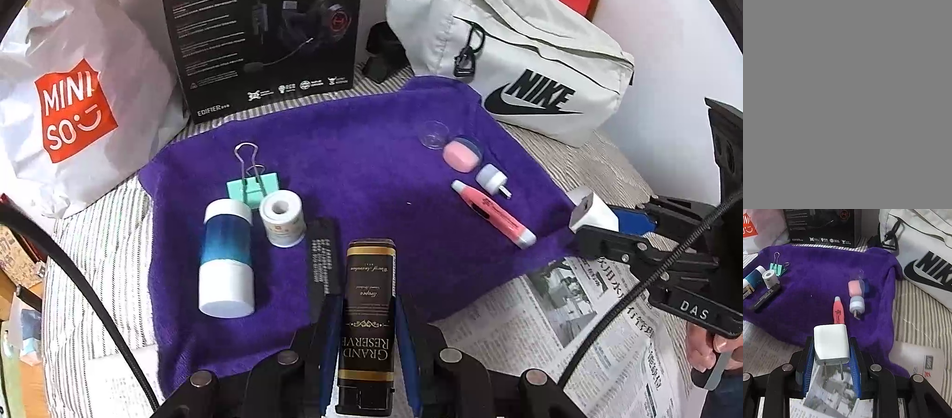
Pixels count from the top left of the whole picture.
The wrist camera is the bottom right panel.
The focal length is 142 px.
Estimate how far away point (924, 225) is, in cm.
18.0
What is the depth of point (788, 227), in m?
0.373
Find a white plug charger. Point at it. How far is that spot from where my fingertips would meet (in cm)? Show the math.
Where the fingertips would meet: pixel (832, 343), depth: about 12.9 cm
White plug charger: pixel (831, 346), depth: about 10.4 cm
Ahead = object depth - fingertip depth = 10.4 - 12.9 = -2.5 cm
Right of the fingertips: about -0.1 cm
Down from the fingertips: about -0.5 cm
Distance = sqrt(ahead^2 + right^2 + down^2) = sqrt((-2.5)^2 + (-0.1)^2 + (-0.5)^2) = 2.6 cm
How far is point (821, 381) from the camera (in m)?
0.163
